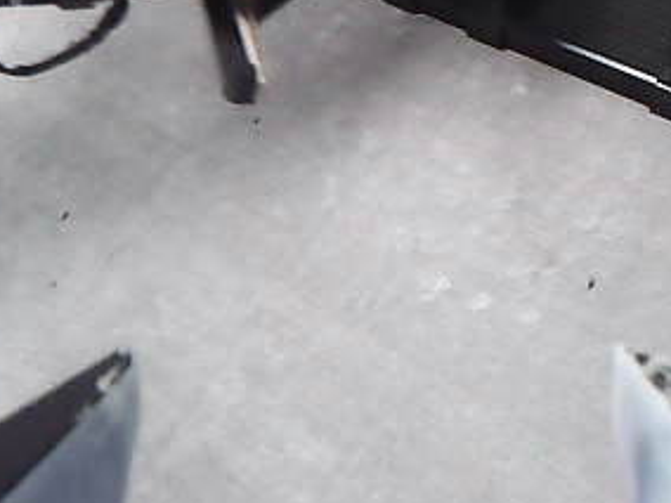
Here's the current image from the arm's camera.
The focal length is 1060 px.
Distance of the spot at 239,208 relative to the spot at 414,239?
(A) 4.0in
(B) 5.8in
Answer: (A)
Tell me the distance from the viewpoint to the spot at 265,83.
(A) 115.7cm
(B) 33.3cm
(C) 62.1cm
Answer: (C)
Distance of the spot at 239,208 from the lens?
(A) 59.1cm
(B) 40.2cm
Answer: (A)
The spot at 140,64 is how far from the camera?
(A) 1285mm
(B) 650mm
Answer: (B)
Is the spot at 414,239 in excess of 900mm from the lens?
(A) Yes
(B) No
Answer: (B)
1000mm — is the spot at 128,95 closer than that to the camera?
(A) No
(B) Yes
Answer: (B)
